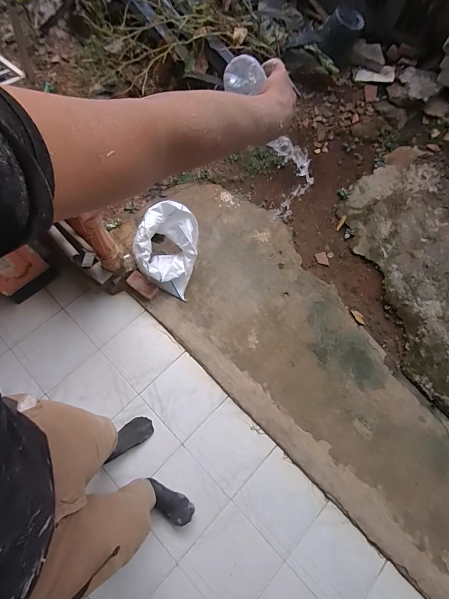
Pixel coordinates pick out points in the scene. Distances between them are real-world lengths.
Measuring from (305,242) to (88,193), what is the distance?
1.801 metres

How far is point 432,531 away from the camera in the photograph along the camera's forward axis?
1.307m

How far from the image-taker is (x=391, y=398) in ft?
5.095

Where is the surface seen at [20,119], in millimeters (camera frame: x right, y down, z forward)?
(-127, -112, 194)

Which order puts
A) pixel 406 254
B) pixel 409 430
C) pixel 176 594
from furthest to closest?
pixel 406 254 → pixel 409 430 → pixel 176 594

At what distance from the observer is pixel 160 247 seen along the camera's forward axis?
1640mm

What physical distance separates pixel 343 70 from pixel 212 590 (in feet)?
9.955

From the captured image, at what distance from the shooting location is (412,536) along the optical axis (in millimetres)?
1281

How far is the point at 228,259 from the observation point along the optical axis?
179.8 cm

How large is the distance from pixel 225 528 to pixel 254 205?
171.3 centimetres

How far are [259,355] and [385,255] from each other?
980 mm

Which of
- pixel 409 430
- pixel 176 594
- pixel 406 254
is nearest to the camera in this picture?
pixel 176 594

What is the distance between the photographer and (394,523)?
1.292 metres

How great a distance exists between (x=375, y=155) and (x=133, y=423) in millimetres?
2233

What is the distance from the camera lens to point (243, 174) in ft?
6.794

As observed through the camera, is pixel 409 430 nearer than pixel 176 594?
No

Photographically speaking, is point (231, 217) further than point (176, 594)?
Yes

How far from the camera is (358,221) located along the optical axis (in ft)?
6.351

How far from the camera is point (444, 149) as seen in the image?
2068mm

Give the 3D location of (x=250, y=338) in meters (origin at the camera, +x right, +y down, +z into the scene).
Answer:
(0.135, 0.200, 1.609)

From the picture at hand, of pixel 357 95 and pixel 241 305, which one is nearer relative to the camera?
pixel 241 305

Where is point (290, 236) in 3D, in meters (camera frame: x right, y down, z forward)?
(0.403, -0.385, 1.904)

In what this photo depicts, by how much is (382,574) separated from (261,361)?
950mm
